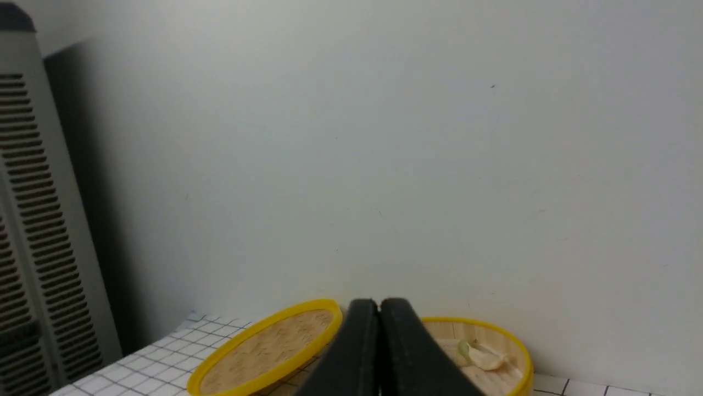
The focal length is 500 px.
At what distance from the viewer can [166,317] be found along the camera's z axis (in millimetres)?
1117

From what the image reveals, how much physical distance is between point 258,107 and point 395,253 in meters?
0.318

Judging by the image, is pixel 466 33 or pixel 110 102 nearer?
pixel 466 33

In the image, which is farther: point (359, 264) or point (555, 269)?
point (359, 264)

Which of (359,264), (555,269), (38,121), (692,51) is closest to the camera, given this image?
(692,51)

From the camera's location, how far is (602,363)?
0.603 metres

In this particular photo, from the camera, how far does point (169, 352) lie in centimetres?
81.5

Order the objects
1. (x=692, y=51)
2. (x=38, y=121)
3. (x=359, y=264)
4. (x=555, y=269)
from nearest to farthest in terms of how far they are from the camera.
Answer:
(x=692, y=51), (x=555, y=269), (x=359, y=264), (x=38, y=121)

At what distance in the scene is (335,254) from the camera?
0.788 meters

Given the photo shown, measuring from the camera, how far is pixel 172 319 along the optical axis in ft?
3.627

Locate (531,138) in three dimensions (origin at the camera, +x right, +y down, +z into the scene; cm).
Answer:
(20.8, -7.5, 57.7)

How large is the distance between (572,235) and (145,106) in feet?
2.544

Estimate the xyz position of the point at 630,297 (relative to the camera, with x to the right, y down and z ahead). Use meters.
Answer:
(0.315, 0.106, 0.566)

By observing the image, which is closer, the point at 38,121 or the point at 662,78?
the point at 662,78

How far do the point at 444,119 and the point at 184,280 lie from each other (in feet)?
2.203

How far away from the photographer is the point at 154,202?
101.7 centimetres

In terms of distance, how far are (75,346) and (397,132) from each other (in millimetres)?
852

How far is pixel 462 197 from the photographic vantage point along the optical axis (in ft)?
2.115

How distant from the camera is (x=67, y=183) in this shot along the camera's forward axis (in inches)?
40.70

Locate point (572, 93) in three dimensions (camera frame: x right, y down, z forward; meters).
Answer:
(0.238, -0.119, 0.541)

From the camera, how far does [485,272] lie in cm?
65.5

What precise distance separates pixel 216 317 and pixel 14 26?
2.192 ft

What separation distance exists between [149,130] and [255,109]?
0.285 meters
